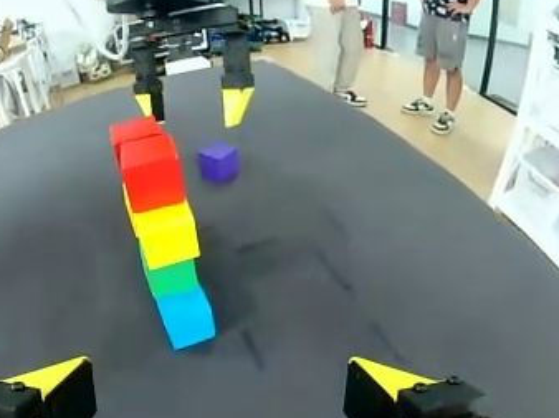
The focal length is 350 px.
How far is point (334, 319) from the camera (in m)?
0.23
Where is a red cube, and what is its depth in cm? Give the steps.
Position in the image: (149, 162)
Edges: (123, 180), (180, 165)
Size in pixels = √((180 - 123)² + (180 - 165)²) = 59 px
Physical size ≈ 3.1 cm
Distance = focal length · physical size / size in pixels = 350 · 3.1 / 59 = 18.4 cm
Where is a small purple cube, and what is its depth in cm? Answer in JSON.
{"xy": [219, 161], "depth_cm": 34.2}
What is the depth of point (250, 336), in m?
0.23
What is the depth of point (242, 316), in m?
0.24
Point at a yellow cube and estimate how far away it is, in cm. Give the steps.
Position in the image: (164, 232)
Edges: (134, 231), (193, 215)
Size in pixels = √((193 - 134)² + (231 - 215)²) = 61 px
Physical size ≈ 3.2 cm
Distance = focal length · physical size / size in pixels = 350 · 3.2 / 61 = 18.4 cm
